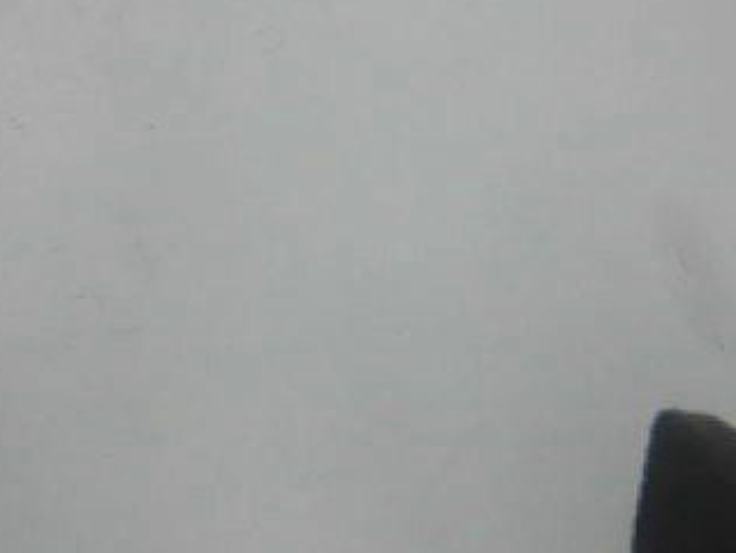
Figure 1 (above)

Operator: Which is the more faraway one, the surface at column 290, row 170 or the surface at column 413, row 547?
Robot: the surface at column 290, row 170
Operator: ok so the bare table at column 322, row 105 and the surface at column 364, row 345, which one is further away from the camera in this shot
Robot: the bare table at column 322, row 105
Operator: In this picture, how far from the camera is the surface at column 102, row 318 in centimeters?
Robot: 40.6 centimeters
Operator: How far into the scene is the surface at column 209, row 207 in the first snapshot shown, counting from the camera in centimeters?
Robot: 43.7 centimeters
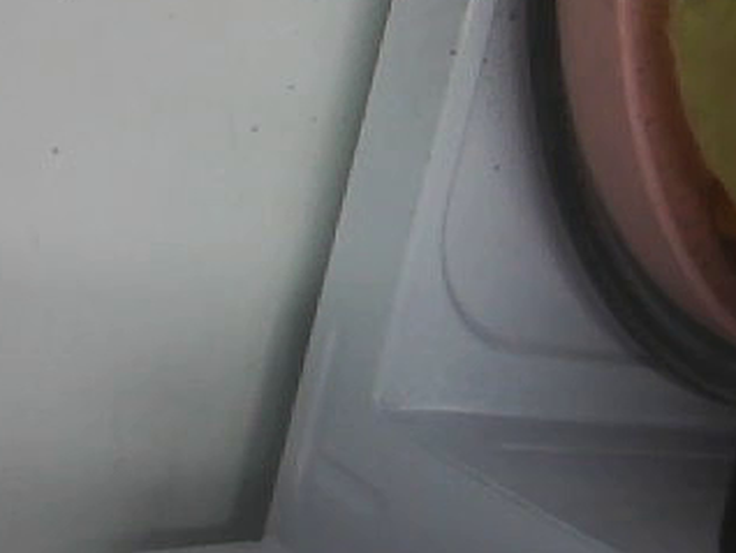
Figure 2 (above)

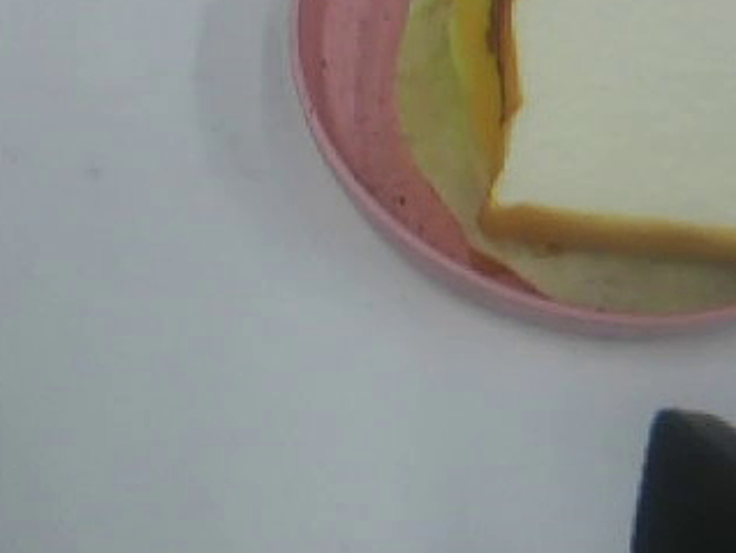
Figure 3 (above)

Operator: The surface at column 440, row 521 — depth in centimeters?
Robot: 35.2 centimeters
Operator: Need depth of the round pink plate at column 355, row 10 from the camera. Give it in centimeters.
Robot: 42.3 centimeters
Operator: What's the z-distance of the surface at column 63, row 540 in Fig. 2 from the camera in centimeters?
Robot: 27.6 centimeters
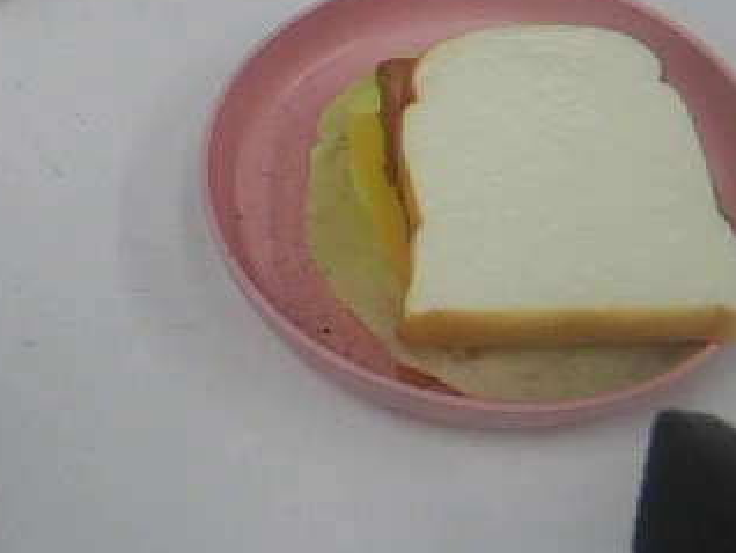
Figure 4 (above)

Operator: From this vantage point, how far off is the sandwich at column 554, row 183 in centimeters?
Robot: 39.0 centimeters
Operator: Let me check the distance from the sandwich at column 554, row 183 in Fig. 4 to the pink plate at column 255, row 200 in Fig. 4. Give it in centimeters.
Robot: 11.7 centimeters
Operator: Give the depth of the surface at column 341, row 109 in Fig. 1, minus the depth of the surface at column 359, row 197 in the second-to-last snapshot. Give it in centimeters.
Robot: 10.3 centimeters
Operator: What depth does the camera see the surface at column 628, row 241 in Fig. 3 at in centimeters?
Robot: 35.2 centimeters
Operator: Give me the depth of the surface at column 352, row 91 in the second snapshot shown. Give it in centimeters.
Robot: 29.3 centimeters
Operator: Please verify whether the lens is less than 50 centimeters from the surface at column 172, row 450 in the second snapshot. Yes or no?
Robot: yes
